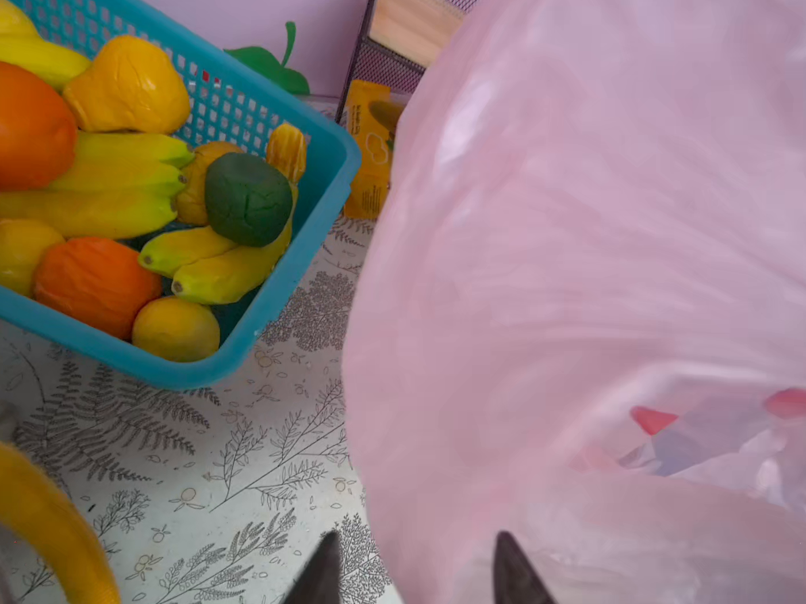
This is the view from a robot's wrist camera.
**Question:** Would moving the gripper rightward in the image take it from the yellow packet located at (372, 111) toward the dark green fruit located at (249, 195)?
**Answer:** no

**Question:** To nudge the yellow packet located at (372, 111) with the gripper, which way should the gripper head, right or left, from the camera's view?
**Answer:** left

